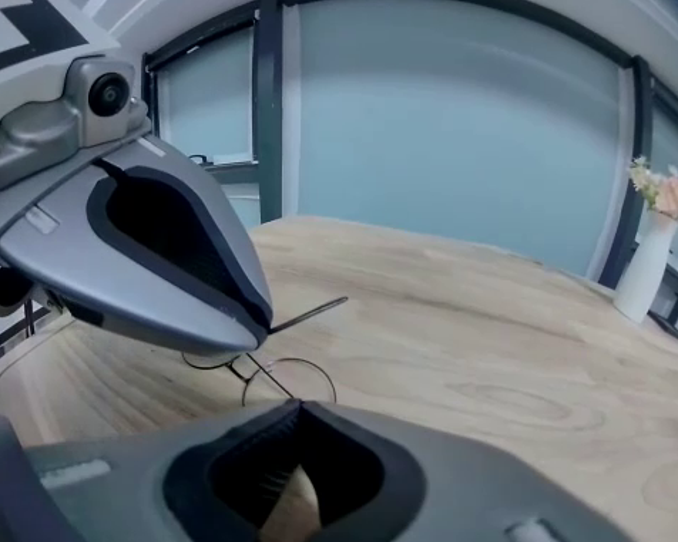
| the surface at (324, 253) depth | 346 millimetres |
| the surface at (453, 326) depth | 196 millimetres |
| the surface at (173, 138) depth | 1021 millimetres |
| the surface at (299, 258) depth | 319 millimetres |
| the surface at (241, 443) depth | 52 millimetres |
